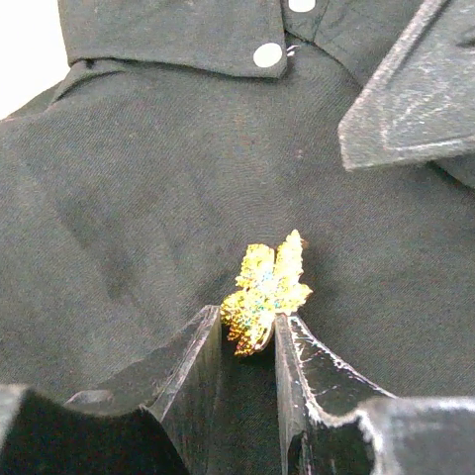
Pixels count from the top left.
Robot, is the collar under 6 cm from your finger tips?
No.
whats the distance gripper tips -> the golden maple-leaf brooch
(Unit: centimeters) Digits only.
1.5
